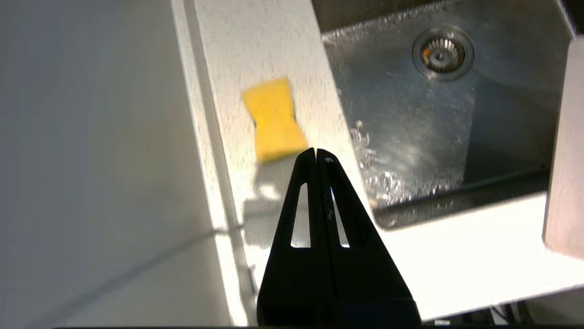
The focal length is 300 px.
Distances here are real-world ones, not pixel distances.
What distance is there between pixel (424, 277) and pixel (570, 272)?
It comes to 145 millimeters.
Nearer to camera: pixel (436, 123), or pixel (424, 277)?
Pixel (424, 277), by the look of it.
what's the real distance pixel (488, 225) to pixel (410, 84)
approx 313 millimeters
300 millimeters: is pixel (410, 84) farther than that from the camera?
yes
